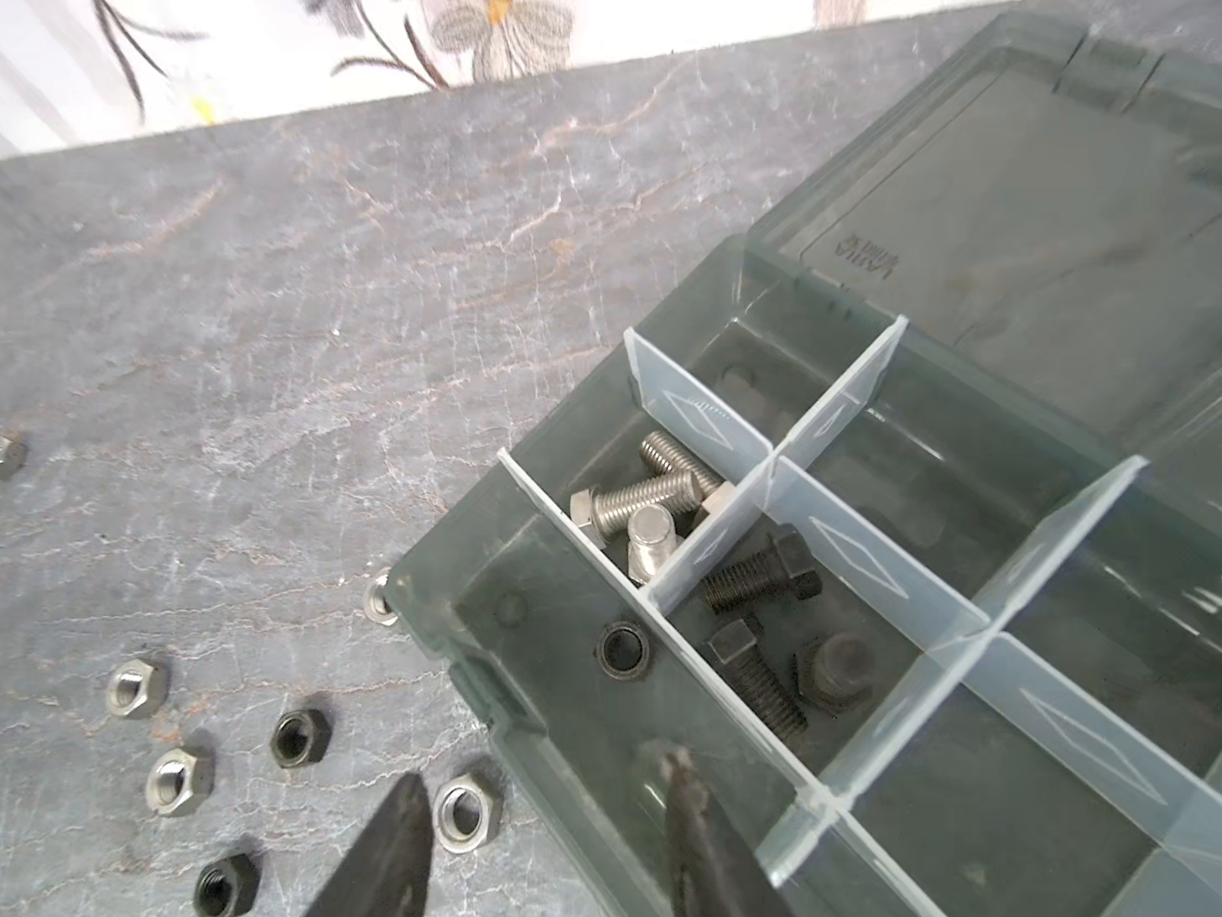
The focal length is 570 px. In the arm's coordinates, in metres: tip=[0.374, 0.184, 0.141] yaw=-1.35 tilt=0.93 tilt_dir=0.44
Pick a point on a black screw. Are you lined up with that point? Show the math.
Black screw: pixel (777, 570)
Going straight down, the gripper lands at: (636, 783)
Gap right in the image: about 0.058 m
Gap up in the image: about 0.065 m
Image right, in the arm's axes = (cos(yaw), sin(yaw)) = (cos(-1.35), sin(-1.35)) = (0.219, -0.976)
Image up, in the arm's axes = (-sin(yaw), cos(yaw)) = (0.976, 0.219)
Move = gap right * image right + gap up * image up = 0.058 * (0.219, -0.976) + 0.065 * (0.976, 0.219) = (0.076, -0.042) m
New position = tip + move = (0.374, 0.184) + (0.076, -0.042) = (0.450, 0.142) m
Length of the move = sqrt(0.076^2 + (-0.042)^2) = 0.087 m
Lined up (within 0.02 m)? 0.087 >= 0.02, so no
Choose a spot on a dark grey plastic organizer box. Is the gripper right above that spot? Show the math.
Dark grey plastic organizer box: pixel (1040, 465)
Going straight down, the gripper lands at: (636, 783)
Gap right in the image: about 0.143 m
Gap up in the image: about 0.089 m
Image right, in the arm's axes = (cos(yaw), sin(yaw)) = (cos(-1.35), sin(-1.35)) = (0.219, -0.976)
Image up, in the arm's axes = (-sin(yaw), cos(yaw)) = (0.976, 0.219)
Move = gap right * image right + gap up * image up = 0.143 * (0.219, -0.976) + 0.089 * (0.976, 0.219) = (0.118, -0.120) m
New position = tip + move = (0.374, 0.184) + (0.118, -0.120) = (0.492, 0.064) m
Length of the move = sqrt(0.118^2 + (-0.120)^2) = 0.168 m
Lined up (within 0.02 m)? 0.168 >= 0.02, so no
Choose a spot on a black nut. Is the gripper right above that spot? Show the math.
Black nut: pixel (224, 888)
Going straight down, the gripper lands at: (636, 783)
Gap right in the image: about -0.172 m
Gap up in the image: about -0.036 m
Image right, in the arm's axes = (cos(yaw), sin(yaw)) = (cos(-1.35), sin(-1.35)) = (0.219, -0.976)
Image up, in the arm's axes = (-sin(yaw), cos(yaw)) = (0.976, 0.219)
Move = gap right * image right + gap up * image up = -0.172 * (0.219, -0.976) + (-0.036) * (0.976, 0.219) = (-0.073, 0.160) m
New position = tip + move = (0.374, 0.184) + (-0.073, 0.160) = (0.301, 0.344) m
Length of the move = sqrt((-0.073)^2 + 0.160^2) = 0.176 m
Lined up (within 0.02 m)? 0.176 >= 0.02, so no
